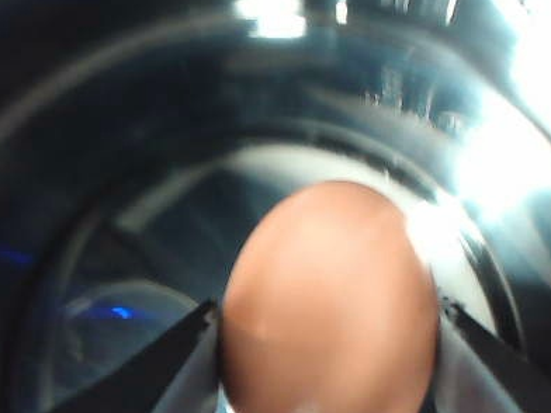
Would you say the spot at pixel (267,25) or the spot at pixel (256,412) is farther from the camera?
A: the spot at pixel (256,412)
B: the spot at pixel (267,25)
B
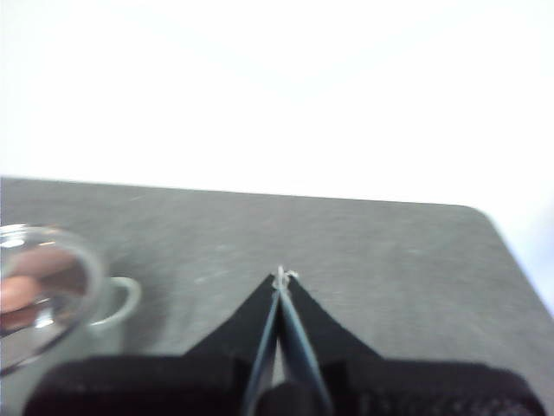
Would you say the lid at (39,294) or the spot at pixel (376,53) is farther from the camera?
A: the lid at (39,294)
B: the spot at pixel (376,53)
B
